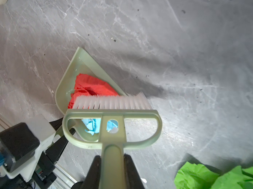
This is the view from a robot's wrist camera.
Q: Find the depth of the brush near (x=112, y=116). Answer in metres.
A: 0.115 meters.
Q: I want to know how far the surface at (x=63, y=73) is from the camera. Answer in metres.
A: 0.233 meters.
Q: is the surface at (x=130, y=14) nearer to camera compared to the surface at (x=231, y=17)
A: No.
Q: How much distance separates the camera from the surface at (x=153, y=130)? Answer in metres.
A: 0.189 meters.
Q: Guess how far the surface at (x=121, y=60) is from the lens. Answer in metres.
A: 0.180 meters.
